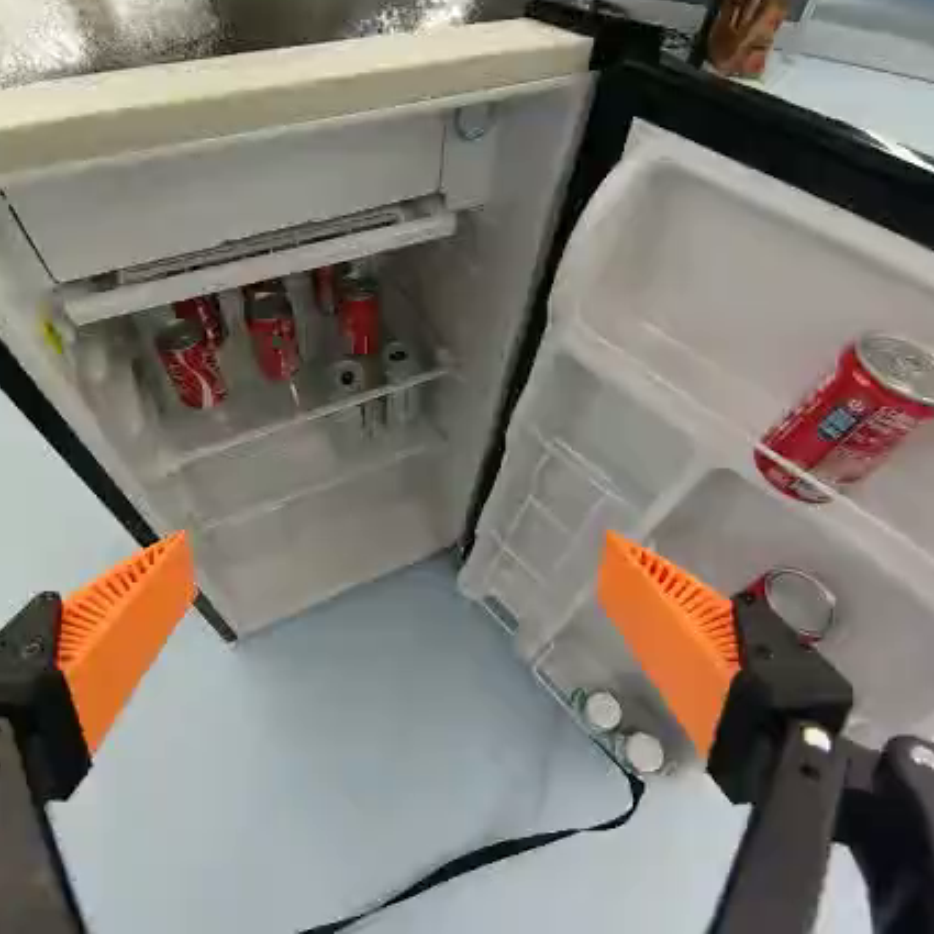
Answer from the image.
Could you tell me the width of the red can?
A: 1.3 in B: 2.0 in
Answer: B
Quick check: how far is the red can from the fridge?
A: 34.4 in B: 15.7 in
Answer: B
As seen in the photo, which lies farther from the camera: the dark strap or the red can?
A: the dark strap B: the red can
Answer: A
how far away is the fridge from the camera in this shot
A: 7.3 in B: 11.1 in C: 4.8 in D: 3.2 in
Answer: B
